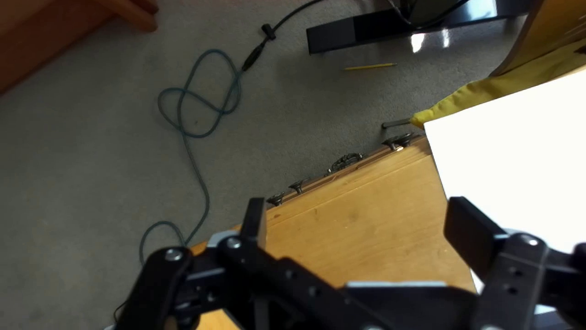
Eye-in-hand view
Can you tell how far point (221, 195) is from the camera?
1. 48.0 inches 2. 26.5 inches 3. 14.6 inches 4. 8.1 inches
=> 1
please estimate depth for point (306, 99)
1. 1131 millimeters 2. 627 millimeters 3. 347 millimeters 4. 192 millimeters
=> 1
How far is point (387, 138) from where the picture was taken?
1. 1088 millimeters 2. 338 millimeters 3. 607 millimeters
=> 1
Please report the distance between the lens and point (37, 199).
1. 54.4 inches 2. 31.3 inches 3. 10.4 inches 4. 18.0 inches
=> 1
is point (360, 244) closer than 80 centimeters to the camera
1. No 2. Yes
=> 2
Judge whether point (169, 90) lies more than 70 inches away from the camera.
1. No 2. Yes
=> 1
